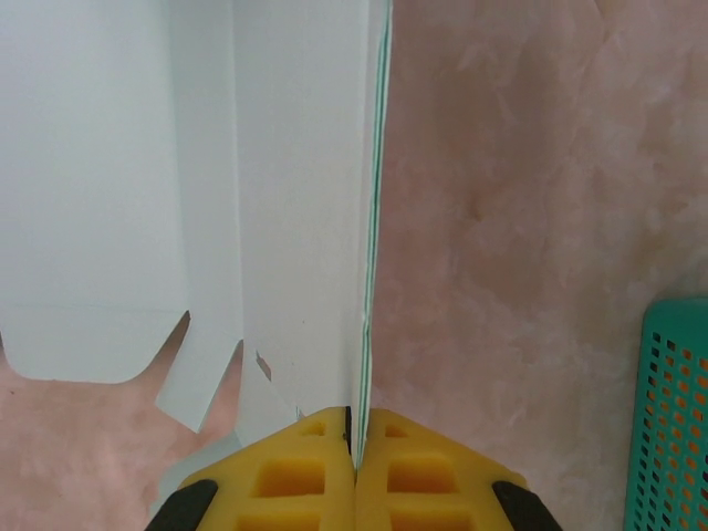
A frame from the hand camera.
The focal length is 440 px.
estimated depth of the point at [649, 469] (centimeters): 29.7
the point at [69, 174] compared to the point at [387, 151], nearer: point at [69, 174]
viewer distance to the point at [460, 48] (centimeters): 23.8
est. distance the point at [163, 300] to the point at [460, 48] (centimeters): 20.6
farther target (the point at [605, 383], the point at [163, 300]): point at [605, 383]
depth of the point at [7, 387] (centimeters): 22.7
